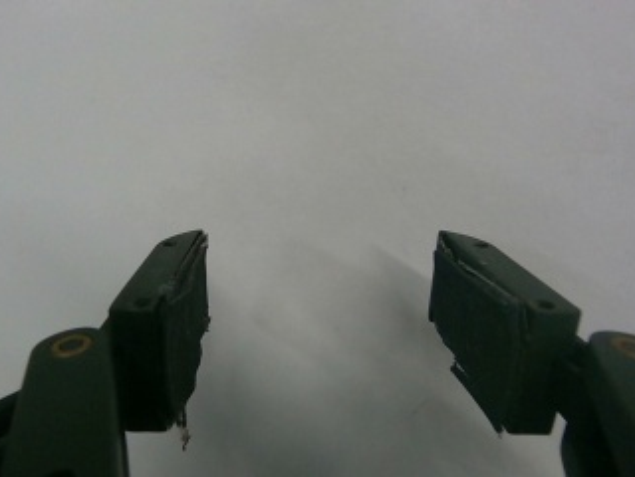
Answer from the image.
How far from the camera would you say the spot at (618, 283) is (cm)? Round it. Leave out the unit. 13
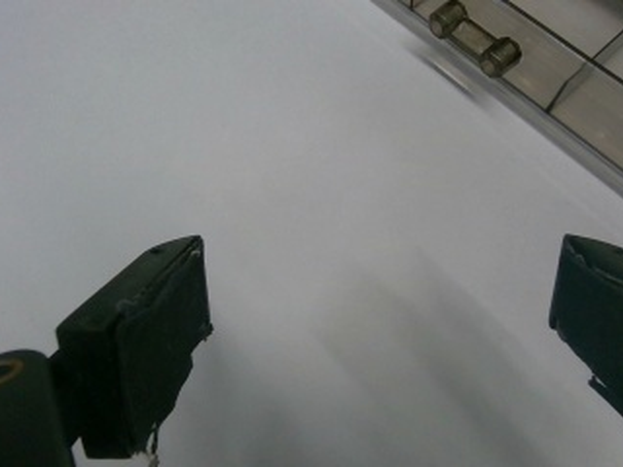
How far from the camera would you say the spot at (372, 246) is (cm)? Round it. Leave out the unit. 14
